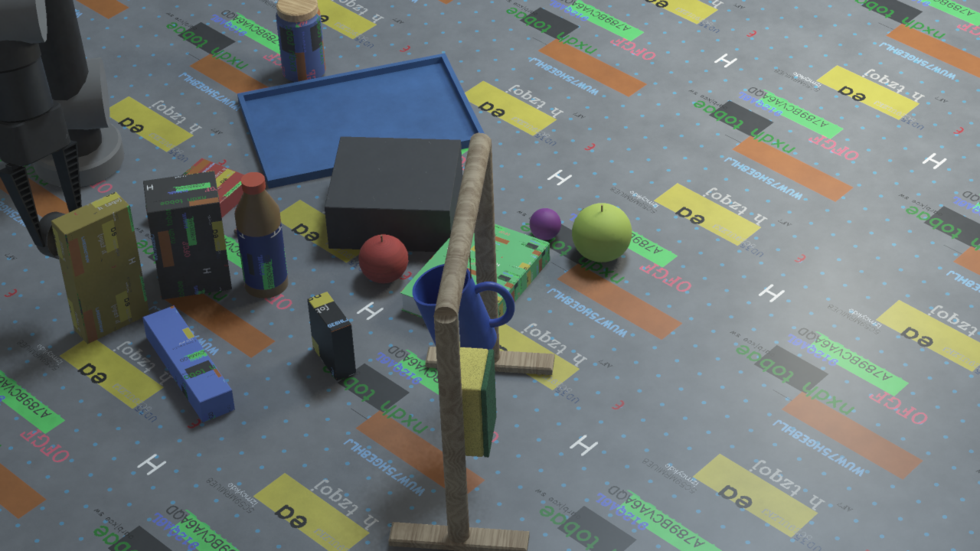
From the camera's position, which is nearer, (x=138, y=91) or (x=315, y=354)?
(x=315, y=354)

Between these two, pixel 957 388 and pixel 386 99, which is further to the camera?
pixel 386 99

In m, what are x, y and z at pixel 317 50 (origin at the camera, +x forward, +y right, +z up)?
(3.159, -0.252, 0.329)

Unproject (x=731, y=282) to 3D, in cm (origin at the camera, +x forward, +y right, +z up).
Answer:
(282.6, 31.6, -0.9)

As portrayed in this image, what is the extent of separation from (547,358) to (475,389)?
378 millimetres

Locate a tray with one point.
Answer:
(354, 108)

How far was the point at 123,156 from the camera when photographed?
3.060 metres

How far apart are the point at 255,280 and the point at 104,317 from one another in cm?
19.9

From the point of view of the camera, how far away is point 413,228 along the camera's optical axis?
112.86 inches

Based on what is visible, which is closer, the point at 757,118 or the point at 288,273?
the point at 288,273

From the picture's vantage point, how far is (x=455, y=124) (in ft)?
10.168

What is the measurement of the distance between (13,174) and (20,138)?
48 millimetres

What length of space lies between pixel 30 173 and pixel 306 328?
53.4 cm

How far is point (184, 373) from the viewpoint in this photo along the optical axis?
267.6 centimetres

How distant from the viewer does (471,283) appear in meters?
2.468

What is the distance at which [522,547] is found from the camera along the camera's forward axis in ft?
8.113

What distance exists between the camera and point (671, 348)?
107.65 inches

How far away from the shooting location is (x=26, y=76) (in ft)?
8.571
